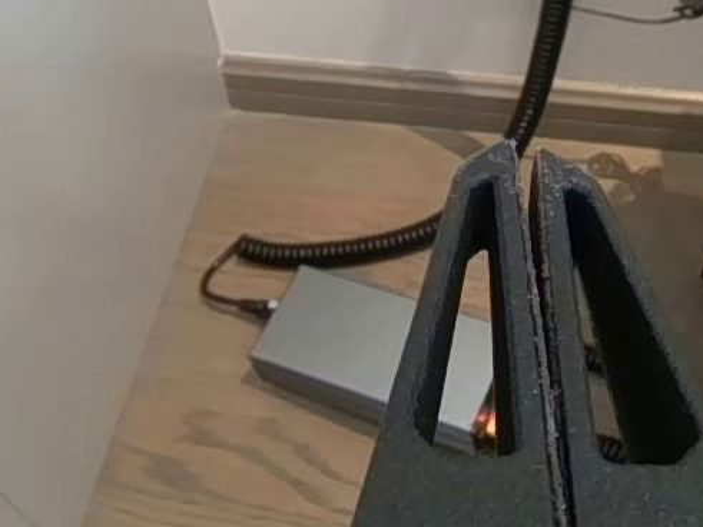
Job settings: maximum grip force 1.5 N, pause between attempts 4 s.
the spot at 325,394 or the spot at 324,76 nearer to camera
Answer:
spot at 325,394
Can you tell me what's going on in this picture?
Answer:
A dark two-fingered gripper with its jaws nearly shut reaches in over a wooden surface. Beyond it lies a flat grey box with a black coiled cable attached, and a small orange-red glow shows near one end. A pale wall with a skirting-like trim runs along the back, and a plain light panel stands on the left.
how far away is the spot at 122,73 from the camera in this shot
I need it in mm. Digits only.
Answer:
788
What's the distance to the grey power adapter seen at 345,347 from the camera position in mm? Digits only.
Answer:
831
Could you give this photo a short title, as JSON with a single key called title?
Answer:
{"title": "Gripper Above a Grey Box and Coiled Cable"}
What's the distance to the spot at 52,340 from the camera position in mm? Digits only.
Answer:
741
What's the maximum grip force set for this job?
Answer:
1.5 N
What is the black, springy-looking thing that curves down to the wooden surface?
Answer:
A coiled cable
